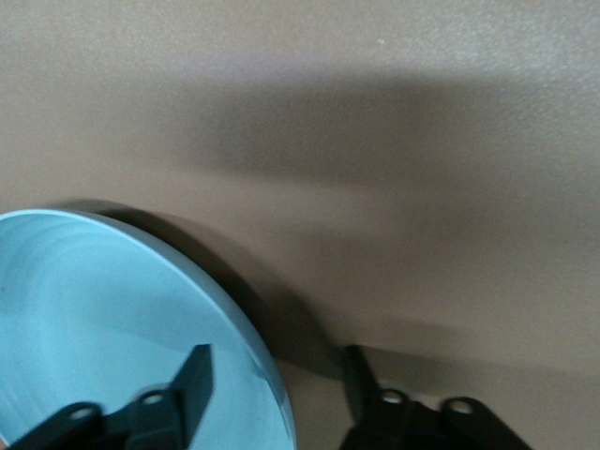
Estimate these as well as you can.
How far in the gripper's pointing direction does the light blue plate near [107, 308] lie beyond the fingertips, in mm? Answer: 30 mm
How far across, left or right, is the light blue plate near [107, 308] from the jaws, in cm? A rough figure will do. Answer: left: 9 cm
